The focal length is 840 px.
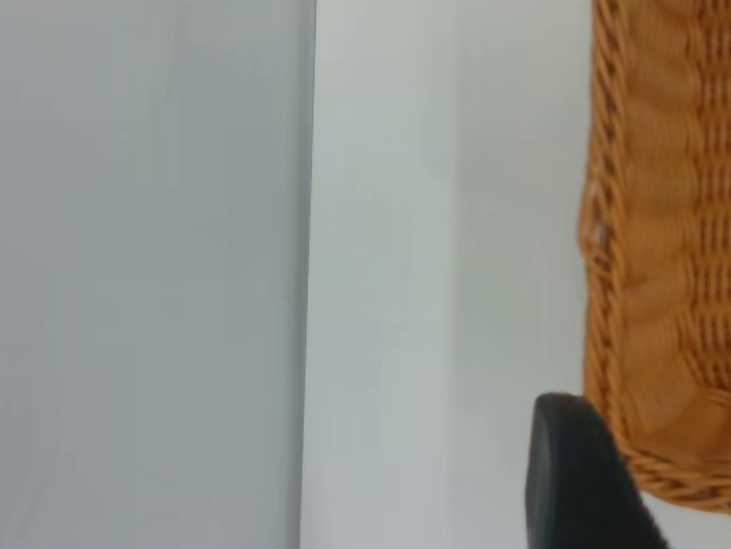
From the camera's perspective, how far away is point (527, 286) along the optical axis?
586 mm

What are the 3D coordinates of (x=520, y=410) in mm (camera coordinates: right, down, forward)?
(108, 94, 584)

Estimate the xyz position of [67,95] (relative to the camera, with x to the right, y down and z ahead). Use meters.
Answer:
(-0.188, -0.114, 0.533)

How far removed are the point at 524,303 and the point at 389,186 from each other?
0.469 feet

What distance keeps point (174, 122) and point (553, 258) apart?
0.937ft

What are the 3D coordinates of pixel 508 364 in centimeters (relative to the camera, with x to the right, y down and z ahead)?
(10.1, 6.4, 59.2)

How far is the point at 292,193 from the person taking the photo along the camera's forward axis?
0.711 meters

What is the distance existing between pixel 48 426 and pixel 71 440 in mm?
20

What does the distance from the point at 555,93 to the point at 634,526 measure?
52.1 centimetres

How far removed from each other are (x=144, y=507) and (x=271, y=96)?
1.093 feet

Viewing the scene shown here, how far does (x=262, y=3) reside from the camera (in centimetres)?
67.6

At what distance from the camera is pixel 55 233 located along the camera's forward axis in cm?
52.8

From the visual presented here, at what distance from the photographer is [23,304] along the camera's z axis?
0.513m

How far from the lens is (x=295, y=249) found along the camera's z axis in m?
0.716

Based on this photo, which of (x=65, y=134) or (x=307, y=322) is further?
(x=307, y=322)

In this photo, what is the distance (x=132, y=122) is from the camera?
1.881 ft

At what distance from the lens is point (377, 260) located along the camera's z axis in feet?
2.147

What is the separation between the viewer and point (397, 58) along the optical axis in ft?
2.129

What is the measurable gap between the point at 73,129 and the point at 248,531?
0.345 metres

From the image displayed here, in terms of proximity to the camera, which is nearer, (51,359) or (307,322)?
(51,359)
